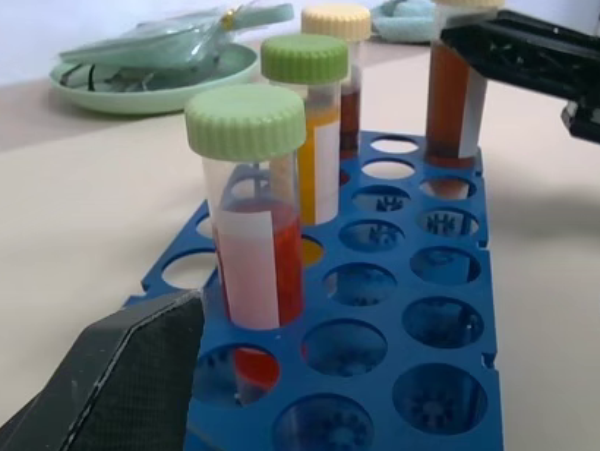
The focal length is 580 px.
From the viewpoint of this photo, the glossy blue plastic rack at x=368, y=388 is 16.5 cm away.
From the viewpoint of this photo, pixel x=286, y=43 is 22.0 cm away.
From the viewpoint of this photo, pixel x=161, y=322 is 8.4 cm away.
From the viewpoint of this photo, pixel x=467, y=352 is 17.4 cm away.
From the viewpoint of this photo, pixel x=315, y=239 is 23.9 cm away.
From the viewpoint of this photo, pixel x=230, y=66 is 58.3 cm away.
